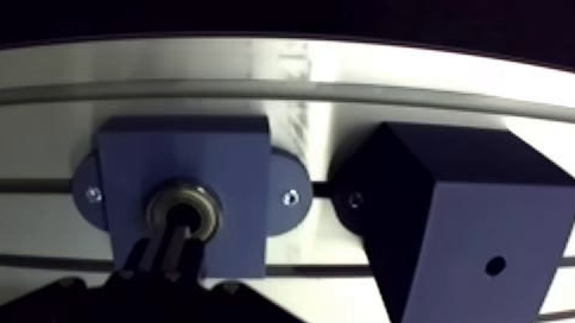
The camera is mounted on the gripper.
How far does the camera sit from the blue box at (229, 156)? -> 194 millimetres.
